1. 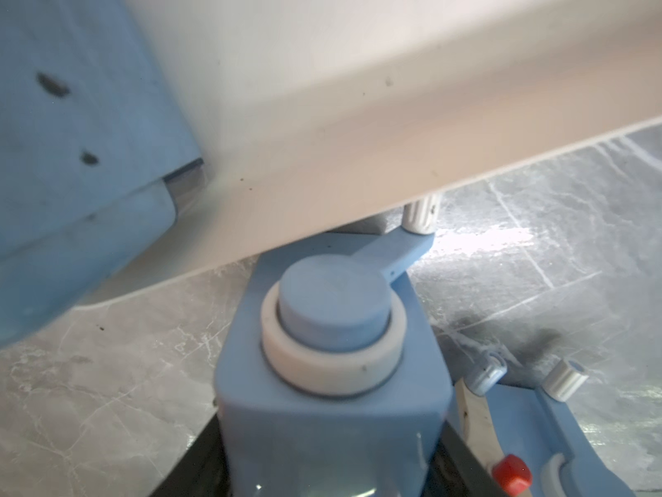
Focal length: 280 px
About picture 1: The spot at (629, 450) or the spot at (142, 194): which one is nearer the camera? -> the spot at (142, 194)
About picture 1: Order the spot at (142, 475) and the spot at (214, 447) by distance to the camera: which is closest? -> the spot at (214, 447)
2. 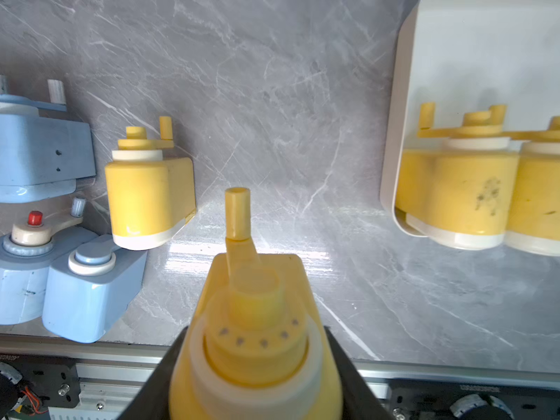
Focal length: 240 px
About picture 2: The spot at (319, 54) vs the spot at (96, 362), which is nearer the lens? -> the spot at (319, 54)
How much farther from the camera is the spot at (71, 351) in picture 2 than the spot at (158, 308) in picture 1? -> 145 mm
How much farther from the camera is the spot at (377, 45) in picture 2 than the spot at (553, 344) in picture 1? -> 68 mm
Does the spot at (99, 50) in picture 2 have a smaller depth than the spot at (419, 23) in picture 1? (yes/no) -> no
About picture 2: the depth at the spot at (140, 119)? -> 225 mm
